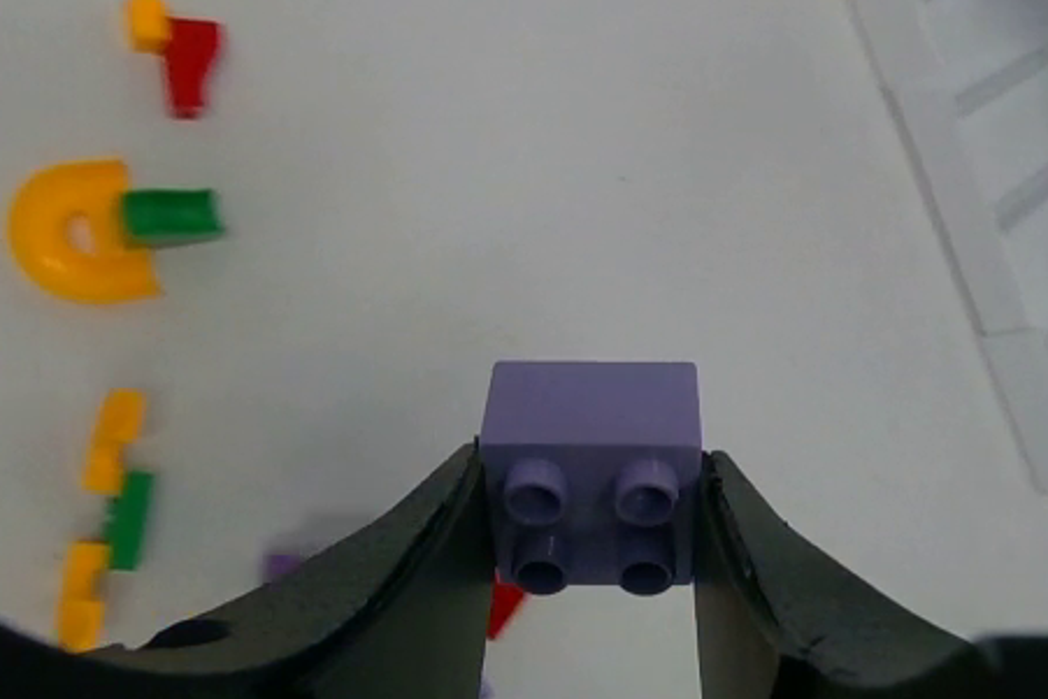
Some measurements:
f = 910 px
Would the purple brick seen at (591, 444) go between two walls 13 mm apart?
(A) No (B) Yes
(A) No
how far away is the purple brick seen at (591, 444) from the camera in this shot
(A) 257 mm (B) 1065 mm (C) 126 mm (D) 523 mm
(C) 126 mm
